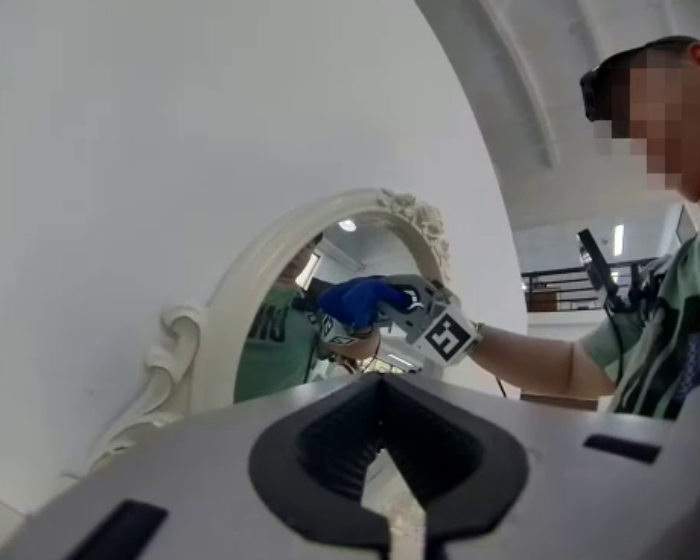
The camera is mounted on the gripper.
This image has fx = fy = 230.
[request] Is it point (446, 295) or point (229, 396) that's closer to the camera?
[reply] point (229, 396)
[request] Which one is closer up, point (501, 128) or point (209, 149)?
[reply] point (209, 149)
[request] Which one is more distant from the lens: point (507, 152) or point (422, 99)?
[reply] point (507, 152)
[request] Camera-to-point (429, 54) range? [cm]
[reply] about 81.3 centimeters
[request] Compute the norm of the vector from point (501, 128) to point (429, 54). [cm]
[reply] about 413.3 centimeters
